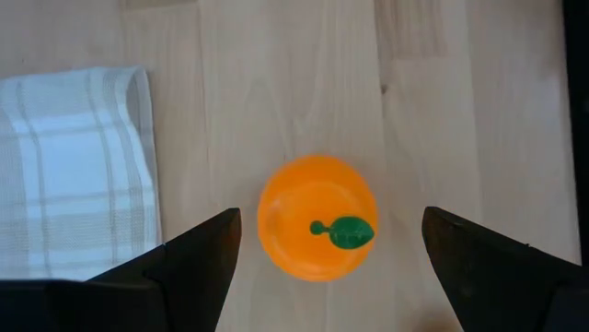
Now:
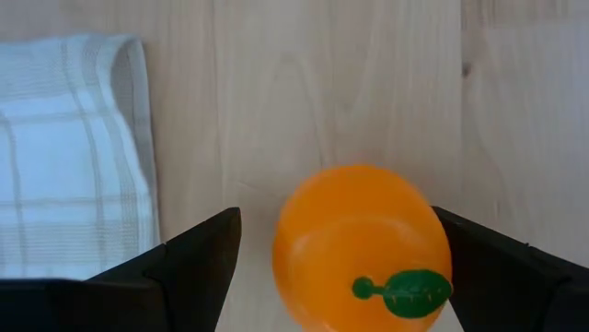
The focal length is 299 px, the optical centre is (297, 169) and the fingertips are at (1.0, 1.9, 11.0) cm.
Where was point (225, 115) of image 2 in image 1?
[212, 126]
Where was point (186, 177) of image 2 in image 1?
[182, 174]
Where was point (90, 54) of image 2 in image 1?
[109, 81]
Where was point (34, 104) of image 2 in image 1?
[60, 120]
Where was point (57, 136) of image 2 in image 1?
[78, 144]
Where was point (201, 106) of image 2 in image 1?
[193, 119]
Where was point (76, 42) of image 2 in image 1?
[98, 73]
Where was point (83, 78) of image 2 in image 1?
[103, 99]
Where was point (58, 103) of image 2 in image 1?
[80, 119]
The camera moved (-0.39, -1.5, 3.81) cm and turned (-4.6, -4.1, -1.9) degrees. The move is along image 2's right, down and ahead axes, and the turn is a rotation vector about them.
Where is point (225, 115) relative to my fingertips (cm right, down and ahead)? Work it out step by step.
Same point in image 1: (212, 126)
Lens distortion: small
Without the rotation = (212, 126) rotated by (4.6, 4.1, 1.9) degrees = (235, 100)
Parallax in y = 100 - 115 = -15 px
Pixels from centre = 100 - 169 = -69 px
Depth = (focal length * move down - pixels from centre * move ahead) / parallax = (299 * (-1.5) - (-69) * 3.81) / (-15) = (-448.5 - (-262.89)) / (-15) = -185.61 / (-15) = 12.4 cm
Right of the camera = (x - centre x) * depth / focal length = (225 - 297) * 12.4 / 299 = -3.0 cm
Down from the camera = (y - centre y) * depth / focal length = (115 - 169) * 12.4 / 299 = -2.2 cm
From the fingertips = (right, down, depth) - fingertips = (-3.0, -2.2, 12.4) - (1.0, 1.9, 11.0) = (-4.0, -4.1, 1.4) cm
Is that point where the fingertips would close? no
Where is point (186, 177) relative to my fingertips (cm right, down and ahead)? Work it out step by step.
Same point in image 1: (182, 174)
Lens distortion: small
Without the rotation = (182, 174) rotated by (4.6, 4.1, 1.9) degrees = (206, 147)
Parallax in y = 147 - 177 = -30 px
Pixels from centre = 147 - 169 = -22 px
Depth = (focal length * move down - pixels from centre * move ahead) / parallax = (299 * (-1.5) - (-22) * 3.81) / (-30) = (-448.5 - (-83.82)) / (-30) = -364.68 / (-30) = 12.2 cm
Right of the camera = (x - centre x) * depth / focal length = (186 - 297) * 12.2 / 299 = -4.5 cm
Down from the camera = (y - centre y) * depth / focal length = (177 - 169) * 12.2 / 299 = 0.3 cm
From the fingertips = (right, down, depth) - fingertips = (-4.5, 0.3, 12.2) - (1.0, 1.9, 11.0) = (-5.5, -1.6, 1.2) cm
Is that point where the fingertips would close? no
